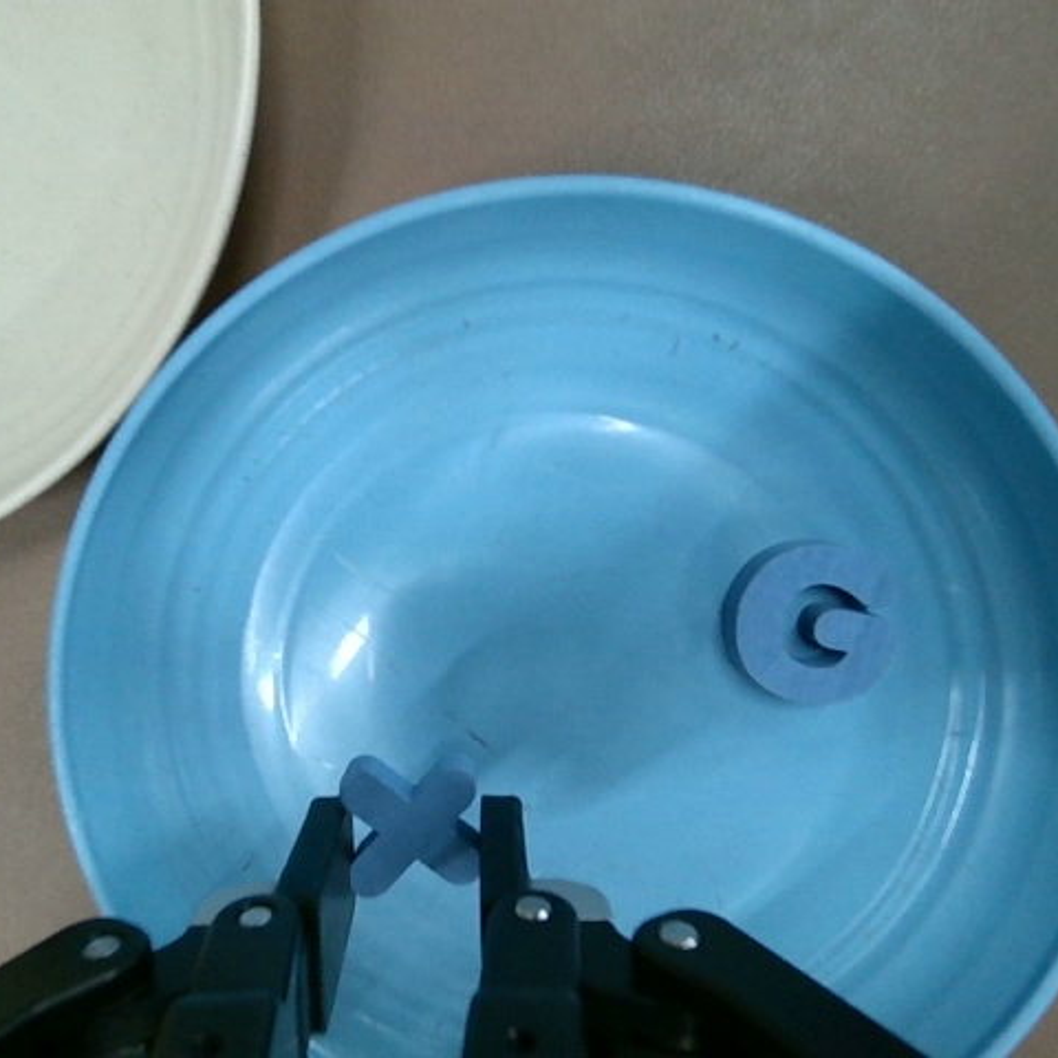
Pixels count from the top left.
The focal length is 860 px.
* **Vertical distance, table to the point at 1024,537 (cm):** 1.9
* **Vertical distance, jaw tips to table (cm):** 2.7
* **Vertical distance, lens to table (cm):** 17.8
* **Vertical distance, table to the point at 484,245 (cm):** 1.9
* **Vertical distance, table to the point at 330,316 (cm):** 1.8
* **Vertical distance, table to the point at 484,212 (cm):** 2.6
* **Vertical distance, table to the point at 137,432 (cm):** 2.9
